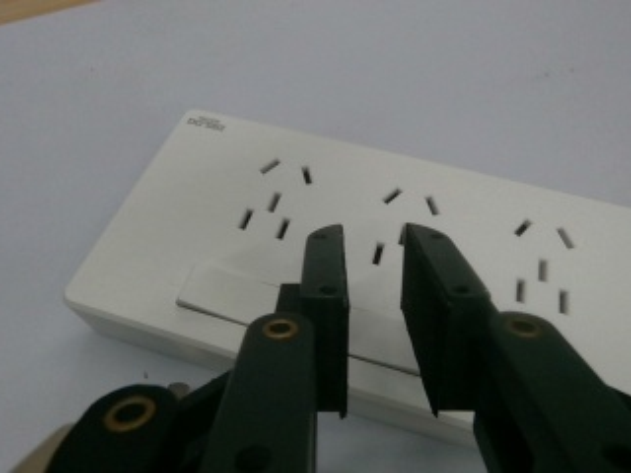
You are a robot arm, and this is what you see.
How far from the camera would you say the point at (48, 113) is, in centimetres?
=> 20.4
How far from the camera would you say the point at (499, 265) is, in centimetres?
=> 13.1
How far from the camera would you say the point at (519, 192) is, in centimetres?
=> 14.6
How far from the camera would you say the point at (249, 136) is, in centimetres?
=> 16.0
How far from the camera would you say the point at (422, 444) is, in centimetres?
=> 12.5
